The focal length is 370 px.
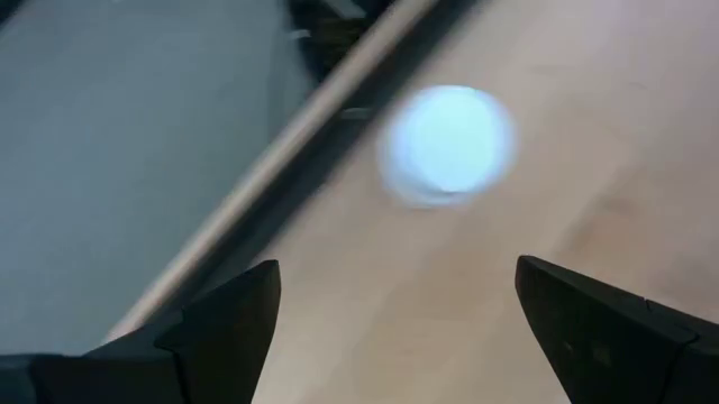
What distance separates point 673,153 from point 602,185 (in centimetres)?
4.1

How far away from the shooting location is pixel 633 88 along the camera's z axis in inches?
7.35

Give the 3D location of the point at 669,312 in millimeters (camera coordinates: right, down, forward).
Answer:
(58, 20, 68)

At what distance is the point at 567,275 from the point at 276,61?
703 millimetres

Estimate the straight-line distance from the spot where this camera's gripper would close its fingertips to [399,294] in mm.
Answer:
75

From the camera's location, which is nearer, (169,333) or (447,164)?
(169,333)

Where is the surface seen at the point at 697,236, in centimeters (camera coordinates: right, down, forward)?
(17.0, 1.5, 18.3)

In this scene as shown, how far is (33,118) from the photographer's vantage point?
69.7 cm

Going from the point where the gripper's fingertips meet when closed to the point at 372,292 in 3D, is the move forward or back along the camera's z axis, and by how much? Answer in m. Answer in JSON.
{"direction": "forward", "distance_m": 0.070}

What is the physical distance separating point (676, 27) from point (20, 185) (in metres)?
0.966

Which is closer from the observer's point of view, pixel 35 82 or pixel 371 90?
pixel 371 90

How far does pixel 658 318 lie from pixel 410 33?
0.150 m

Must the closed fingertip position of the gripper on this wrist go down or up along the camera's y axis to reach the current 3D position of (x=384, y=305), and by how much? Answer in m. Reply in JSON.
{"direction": "down", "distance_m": 0.030}

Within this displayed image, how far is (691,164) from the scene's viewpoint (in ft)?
0.606

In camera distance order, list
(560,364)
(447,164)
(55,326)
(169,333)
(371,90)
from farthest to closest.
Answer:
(55,326), (371,90), (447,164), (560,364), (169,333)

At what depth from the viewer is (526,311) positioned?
10.1cm

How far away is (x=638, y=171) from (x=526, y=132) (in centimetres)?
6.1

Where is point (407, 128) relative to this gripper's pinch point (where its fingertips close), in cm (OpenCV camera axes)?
(0.4, -4.3, 0.4)

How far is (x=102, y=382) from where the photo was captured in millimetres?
44

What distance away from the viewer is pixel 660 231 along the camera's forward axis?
0.183 meters

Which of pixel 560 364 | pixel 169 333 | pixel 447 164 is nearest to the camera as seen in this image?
pixel 169 333

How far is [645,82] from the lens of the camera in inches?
7.36

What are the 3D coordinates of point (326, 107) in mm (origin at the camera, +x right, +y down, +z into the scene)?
(-17, -46, 168)

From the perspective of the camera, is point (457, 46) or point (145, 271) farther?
point (145, 271)

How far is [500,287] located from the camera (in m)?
0.180

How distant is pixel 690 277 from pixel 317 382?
0.636ft

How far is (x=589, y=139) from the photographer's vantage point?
0.607 feet
